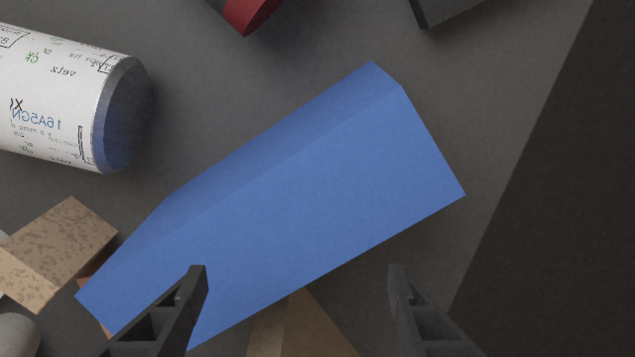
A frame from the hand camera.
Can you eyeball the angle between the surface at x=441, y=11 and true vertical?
90°
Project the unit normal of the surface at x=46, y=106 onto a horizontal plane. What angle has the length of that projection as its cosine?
80°
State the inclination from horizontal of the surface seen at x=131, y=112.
90°
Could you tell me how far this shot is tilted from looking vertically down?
20°
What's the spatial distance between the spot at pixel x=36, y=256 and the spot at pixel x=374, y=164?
223 millimeters
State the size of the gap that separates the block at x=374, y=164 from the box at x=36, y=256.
52 millimeters
